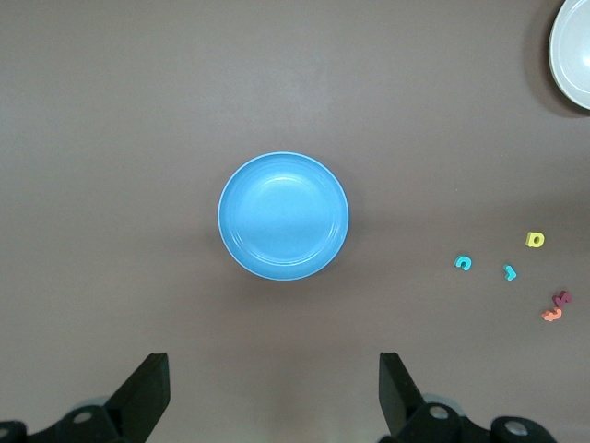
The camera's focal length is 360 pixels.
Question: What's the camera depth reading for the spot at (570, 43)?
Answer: 51.7 centimetres.

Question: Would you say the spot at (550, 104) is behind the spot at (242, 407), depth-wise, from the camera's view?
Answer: No.

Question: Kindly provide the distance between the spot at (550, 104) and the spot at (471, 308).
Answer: 34.4 centimetres.

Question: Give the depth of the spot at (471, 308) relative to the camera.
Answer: 60.4 centimetres.

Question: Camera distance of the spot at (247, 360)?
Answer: 61.1 centimetres.

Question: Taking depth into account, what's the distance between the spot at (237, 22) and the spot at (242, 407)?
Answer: 62.3 centimetres.

